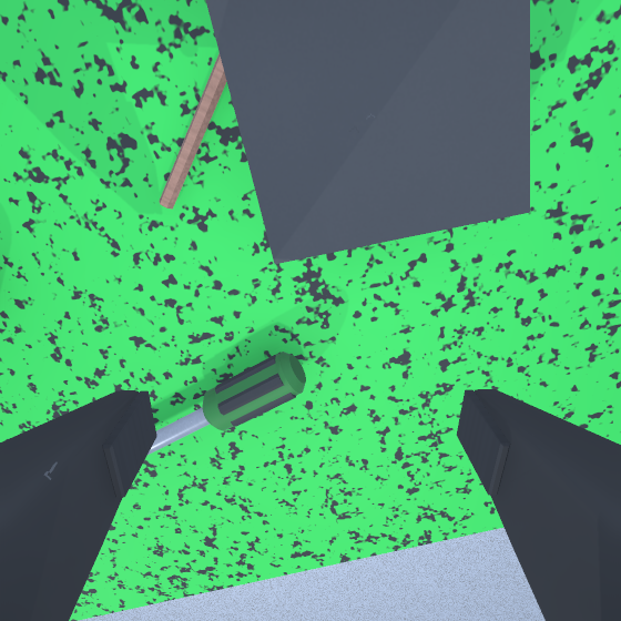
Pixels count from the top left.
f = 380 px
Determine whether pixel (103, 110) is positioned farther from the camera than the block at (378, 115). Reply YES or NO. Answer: YES.
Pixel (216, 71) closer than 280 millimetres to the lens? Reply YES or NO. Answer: YES.
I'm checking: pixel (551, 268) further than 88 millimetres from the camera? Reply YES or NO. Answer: YES.
